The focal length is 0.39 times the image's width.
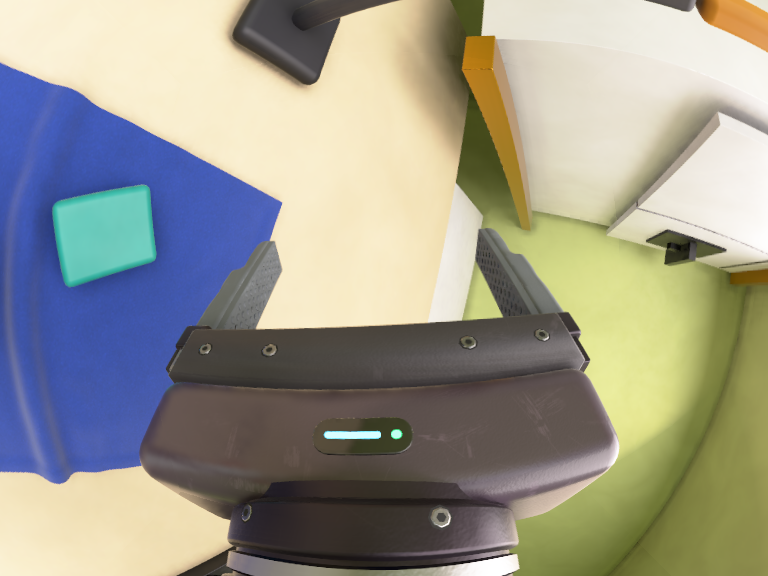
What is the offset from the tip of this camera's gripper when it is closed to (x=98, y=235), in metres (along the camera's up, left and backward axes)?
(0.014, 0.190, 0.026)

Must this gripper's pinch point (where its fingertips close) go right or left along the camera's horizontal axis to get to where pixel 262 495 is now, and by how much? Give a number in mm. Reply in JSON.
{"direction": "left", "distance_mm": 18}

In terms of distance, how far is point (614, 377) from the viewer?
4.160 feet

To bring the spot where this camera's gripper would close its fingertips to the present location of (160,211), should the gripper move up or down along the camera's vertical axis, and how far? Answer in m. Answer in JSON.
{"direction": "up", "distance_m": 0.046}

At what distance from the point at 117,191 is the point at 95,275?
0.060 meters

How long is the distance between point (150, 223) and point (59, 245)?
0.244ft

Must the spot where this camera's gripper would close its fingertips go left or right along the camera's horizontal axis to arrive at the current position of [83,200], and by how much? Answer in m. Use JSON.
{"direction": "left", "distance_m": 0.194}

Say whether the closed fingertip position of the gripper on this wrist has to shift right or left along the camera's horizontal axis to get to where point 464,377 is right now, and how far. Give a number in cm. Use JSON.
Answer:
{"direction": "right", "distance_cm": 2.2}

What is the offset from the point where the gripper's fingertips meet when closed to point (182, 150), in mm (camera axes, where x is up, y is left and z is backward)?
(102, 177, -46)

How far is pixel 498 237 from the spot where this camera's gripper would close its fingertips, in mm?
65

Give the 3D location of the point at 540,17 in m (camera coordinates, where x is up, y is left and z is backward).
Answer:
(0.494, -0.286, -0.336)

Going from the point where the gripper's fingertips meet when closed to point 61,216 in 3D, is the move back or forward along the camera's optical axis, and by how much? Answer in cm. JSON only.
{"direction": "back", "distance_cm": 5.4}

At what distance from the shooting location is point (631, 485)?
111.8cm

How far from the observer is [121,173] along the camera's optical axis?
0.168 m

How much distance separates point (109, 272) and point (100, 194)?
2.18 inches

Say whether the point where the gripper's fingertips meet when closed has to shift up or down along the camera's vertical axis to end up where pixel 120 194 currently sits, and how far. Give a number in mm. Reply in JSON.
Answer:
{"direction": "up", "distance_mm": 43}

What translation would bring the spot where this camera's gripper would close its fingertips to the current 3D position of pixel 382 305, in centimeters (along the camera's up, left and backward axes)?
(-5.7, -0.1, -45.4)

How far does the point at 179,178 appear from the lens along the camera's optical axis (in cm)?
21.7

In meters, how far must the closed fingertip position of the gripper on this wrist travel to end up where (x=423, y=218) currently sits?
0.562

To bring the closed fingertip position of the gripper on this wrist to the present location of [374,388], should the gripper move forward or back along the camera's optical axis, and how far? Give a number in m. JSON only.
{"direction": "back", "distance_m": 0.098}
